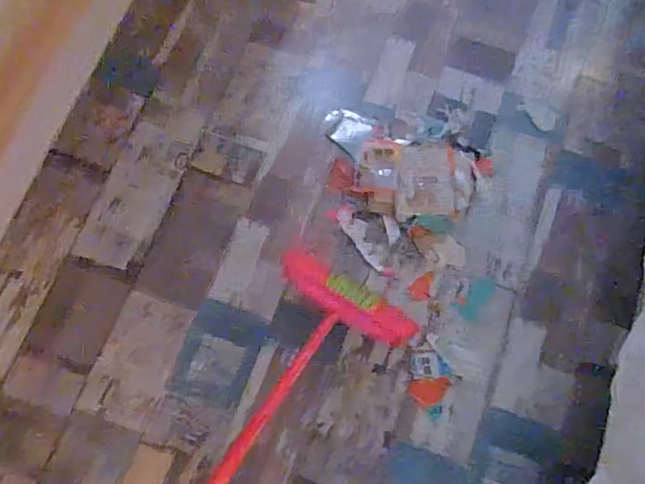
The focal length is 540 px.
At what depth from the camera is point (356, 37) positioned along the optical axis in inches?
60.33

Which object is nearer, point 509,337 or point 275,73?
point 509,337

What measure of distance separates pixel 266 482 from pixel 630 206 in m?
1.041

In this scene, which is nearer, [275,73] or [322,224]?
[322,224]

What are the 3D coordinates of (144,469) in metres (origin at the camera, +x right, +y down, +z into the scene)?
(-0.409, 0.524, 1.242)

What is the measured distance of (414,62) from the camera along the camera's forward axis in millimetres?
1493

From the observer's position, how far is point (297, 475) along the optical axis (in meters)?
1.216

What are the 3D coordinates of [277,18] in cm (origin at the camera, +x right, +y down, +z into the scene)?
(-13.0, -64.2, 155.2)

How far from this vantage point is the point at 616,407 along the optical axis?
1.036 meters

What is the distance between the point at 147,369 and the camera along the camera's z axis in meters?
1.296

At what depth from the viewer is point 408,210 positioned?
4.437 feet

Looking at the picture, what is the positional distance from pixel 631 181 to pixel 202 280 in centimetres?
105.5

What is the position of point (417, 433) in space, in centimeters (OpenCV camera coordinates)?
(21.6, 43.8, 123.6)

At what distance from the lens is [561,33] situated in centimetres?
150.1

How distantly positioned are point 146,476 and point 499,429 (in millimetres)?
804

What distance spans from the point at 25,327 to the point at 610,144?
1.522 metres

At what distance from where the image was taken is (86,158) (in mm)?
1383

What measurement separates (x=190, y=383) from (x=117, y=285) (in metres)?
0.312

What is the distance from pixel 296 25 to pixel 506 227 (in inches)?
32.14

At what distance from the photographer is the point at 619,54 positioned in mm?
1425

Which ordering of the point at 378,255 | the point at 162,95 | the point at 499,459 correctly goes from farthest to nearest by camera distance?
1. the point at 162,95
2. the point at 378,255
3. the point at 499,459

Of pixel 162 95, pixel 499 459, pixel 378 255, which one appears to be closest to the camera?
pixel 499 459
